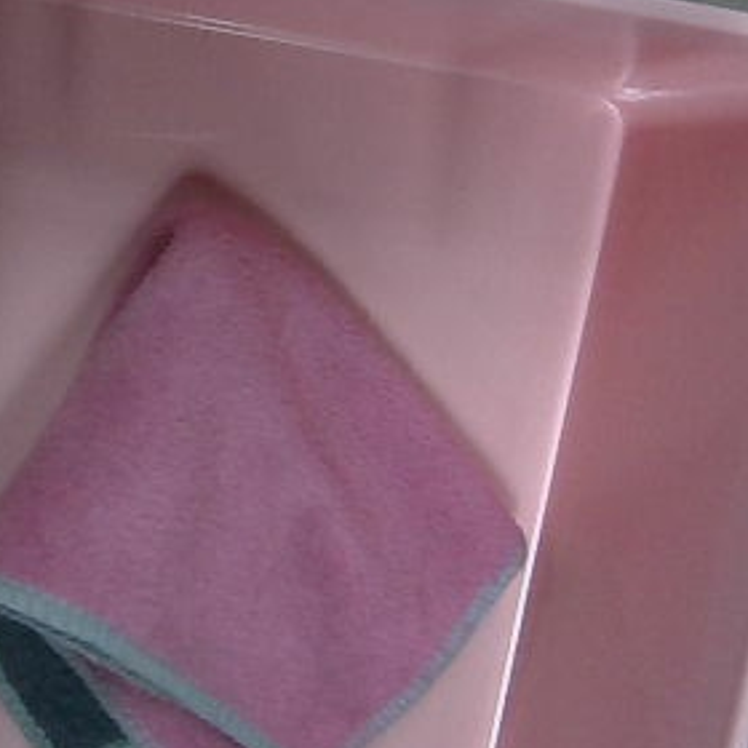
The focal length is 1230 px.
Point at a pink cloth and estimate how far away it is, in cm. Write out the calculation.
Location: (252, 532)
Edge pixels: (25, 725), (389, 352)
Apparent size = √((389 - 25)² + (725 - 352)²) = 521 px
Actual size ≈ 13.8 cm
Distance = focal length · actual size / apparent size = 1230 · 13.8 / 521 = 32.6 cm
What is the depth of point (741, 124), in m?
0.272
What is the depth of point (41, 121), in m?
0.319
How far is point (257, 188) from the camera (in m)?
0.324
